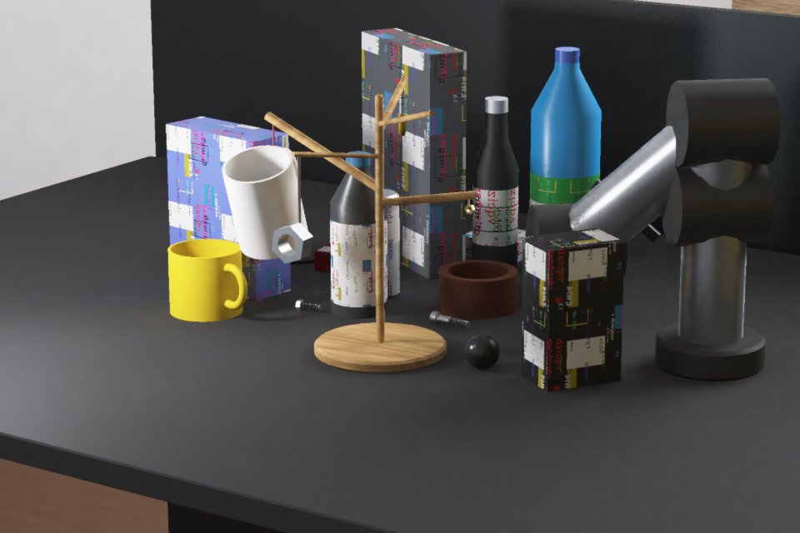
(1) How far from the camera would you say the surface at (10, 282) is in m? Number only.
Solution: 2.76
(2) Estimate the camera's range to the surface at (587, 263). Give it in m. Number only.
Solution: 2.32
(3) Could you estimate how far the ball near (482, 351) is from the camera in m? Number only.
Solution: 2.40
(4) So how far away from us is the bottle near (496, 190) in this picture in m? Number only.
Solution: 2.76
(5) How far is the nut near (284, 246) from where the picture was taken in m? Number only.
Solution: 2.36
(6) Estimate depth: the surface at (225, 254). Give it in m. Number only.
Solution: 2.66
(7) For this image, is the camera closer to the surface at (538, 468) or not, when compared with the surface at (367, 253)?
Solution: Yes.
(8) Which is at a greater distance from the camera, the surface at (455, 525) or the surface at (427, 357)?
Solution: surface at (427, 357)
